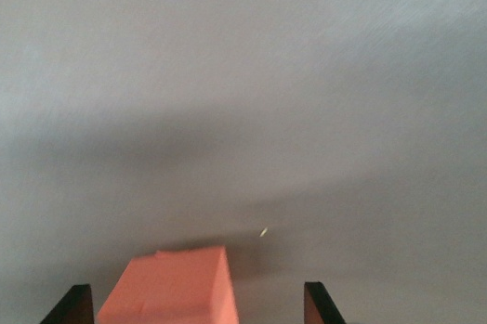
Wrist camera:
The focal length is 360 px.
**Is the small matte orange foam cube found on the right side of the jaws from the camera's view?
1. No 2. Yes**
1

